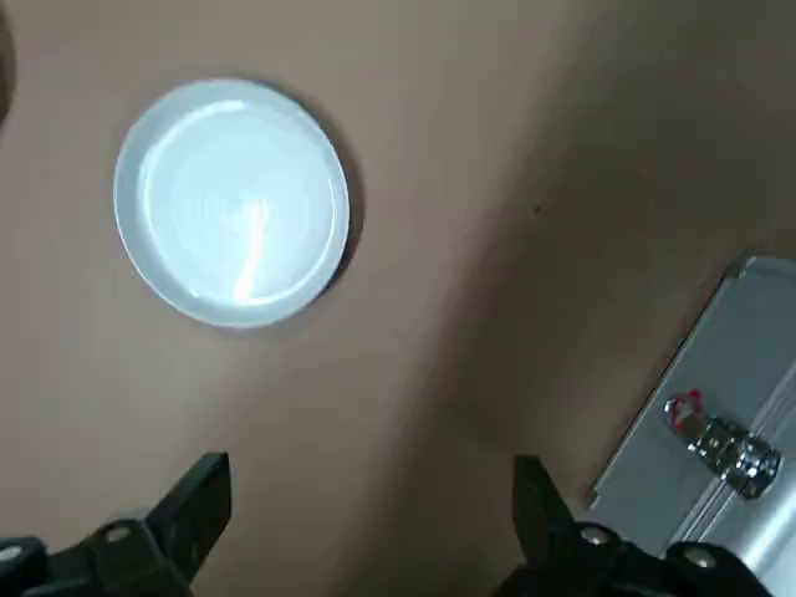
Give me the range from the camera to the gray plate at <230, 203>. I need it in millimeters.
~381 mm

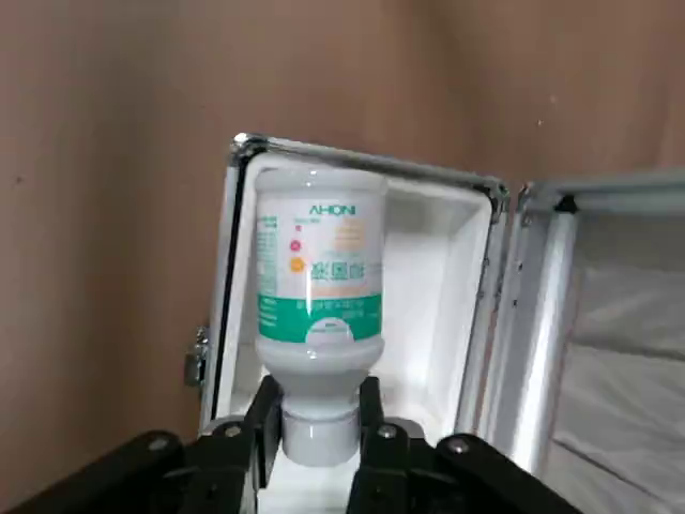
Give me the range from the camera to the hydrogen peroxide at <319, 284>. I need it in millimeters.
~128 mm

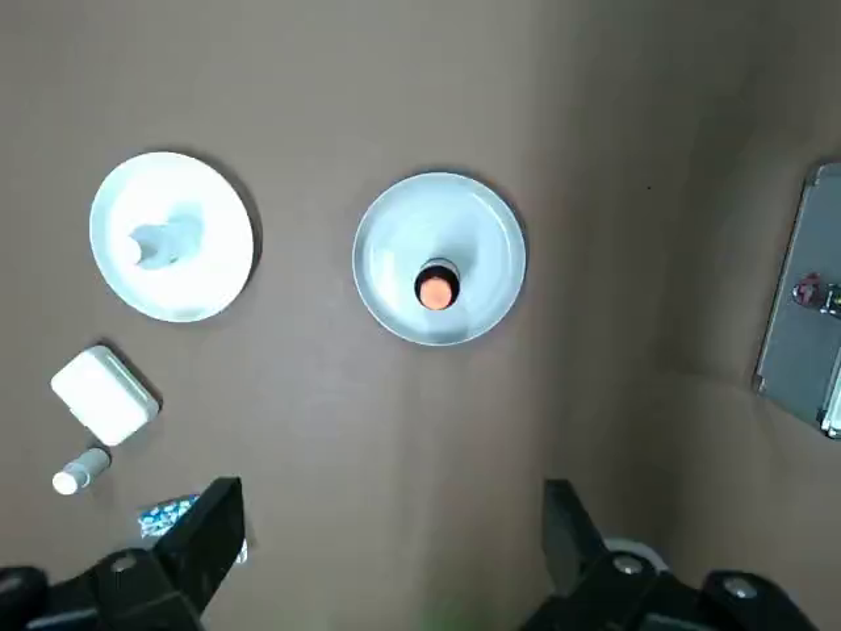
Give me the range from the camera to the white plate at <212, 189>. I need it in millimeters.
~543 mm

